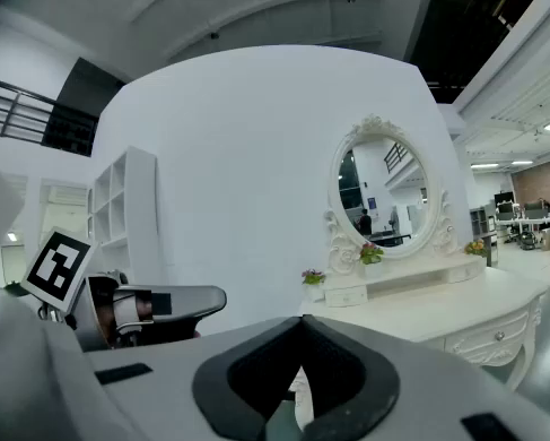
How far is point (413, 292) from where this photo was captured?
20.17 inches

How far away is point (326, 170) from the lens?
2.594ft

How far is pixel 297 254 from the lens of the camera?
2.674 ft

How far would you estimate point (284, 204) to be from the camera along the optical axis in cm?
85.0

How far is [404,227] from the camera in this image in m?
0.664

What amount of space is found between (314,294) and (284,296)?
0.644ft

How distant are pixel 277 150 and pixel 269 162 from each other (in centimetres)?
7.3

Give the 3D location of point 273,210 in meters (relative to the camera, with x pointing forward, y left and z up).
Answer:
(0.864, 0.006, 0.049)

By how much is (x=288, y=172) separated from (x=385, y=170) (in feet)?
1.621

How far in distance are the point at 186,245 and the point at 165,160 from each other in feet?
2.163

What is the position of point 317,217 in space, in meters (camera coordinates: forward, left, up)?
(0.795, -0.204, 0.014)

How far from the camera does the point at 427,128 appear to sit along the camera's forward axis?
620 millimetres

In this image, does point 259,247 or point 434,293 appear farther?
point 259,247

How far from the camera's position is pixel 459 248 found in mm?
516

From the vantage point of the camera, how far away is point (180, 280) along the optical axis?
3.452 ft

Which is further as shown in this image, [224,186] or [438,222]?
[224,186]

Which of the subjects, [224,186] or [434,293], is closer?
[434,293]

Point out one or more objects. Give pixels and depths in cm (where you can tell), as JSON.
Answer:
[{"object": "table", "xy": [448, 310], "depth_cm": 32.6}, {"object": "drawer knob", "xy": [497, 337]}]
